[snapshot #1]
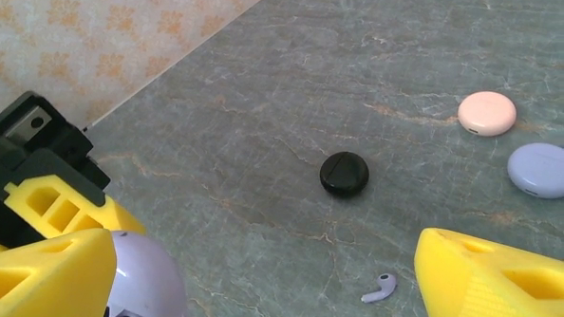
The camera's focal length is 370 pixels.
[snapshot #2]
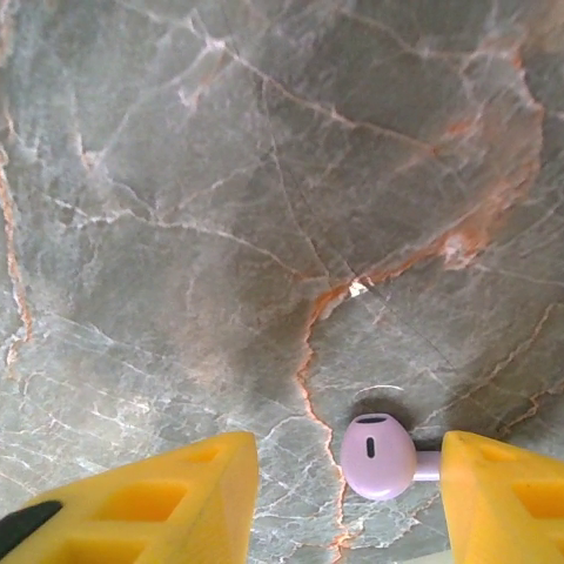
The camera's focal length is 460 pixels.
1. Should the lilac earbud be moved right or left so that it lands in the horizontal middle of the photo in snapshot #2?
left
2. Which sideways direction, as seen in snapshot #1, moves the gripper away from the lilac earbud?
left
